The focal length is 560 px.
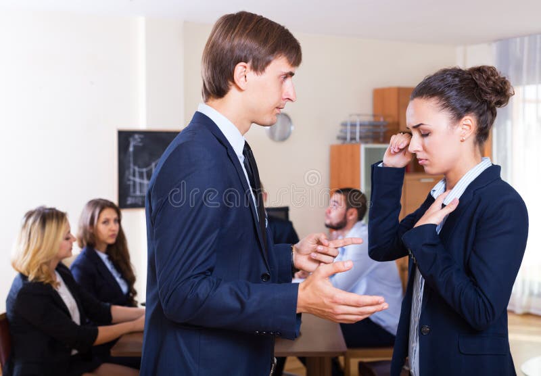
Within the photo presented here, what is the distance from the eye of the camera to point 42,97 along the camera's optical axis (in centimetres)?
509

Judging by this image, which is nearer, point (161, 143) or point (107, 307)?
point (107, 307)

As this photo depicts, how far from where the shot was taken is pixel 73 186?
17.1ft

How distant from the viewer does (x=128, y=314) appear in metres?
3.29

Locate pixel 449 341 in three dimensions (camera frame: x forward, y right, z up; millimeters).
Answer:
(1518, 484, -416)

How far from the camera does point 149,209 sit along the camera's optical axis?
1272mm

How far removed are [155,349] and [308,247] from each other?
0.52 meters

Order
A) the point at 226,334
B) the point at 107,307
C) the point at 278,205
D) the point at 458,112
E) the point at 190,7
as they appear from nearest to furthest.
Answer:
the point at 226,334
the point at 458,112
the point at 107,307
the point at 190,7
the point at 278,205

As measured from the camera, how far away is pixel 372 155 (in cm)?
627

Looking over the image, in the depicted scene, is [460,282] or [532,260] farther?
[532,260]

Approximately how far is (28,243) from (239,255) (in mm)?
2005

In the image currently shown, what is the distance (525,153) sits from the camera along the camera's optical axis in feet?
20.9

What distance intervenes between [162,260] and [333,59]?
5663mm

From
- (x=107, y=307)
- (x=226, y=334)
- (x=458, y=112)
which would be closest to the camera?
(x=226, y=334)

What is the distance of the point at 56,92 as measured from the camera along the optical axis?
514 centimetres

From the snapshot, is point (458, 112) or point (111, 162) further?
point (111, 162)

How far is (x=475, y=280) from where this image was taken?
1.45 metres

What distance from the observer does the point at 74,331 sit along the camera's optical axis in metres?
2.79

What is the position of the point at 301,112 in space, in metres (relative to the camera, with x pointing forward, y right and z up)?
(6.35, 0.35, 0.85)

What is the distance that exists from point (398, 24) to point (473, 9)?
85cm

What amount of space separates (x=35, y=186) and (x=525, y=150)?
5.21 metres

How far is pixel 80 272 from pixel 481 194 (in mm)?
2645

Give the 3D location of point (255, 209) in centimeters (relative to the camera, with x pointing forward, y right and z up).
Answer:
(129, -3, -5)
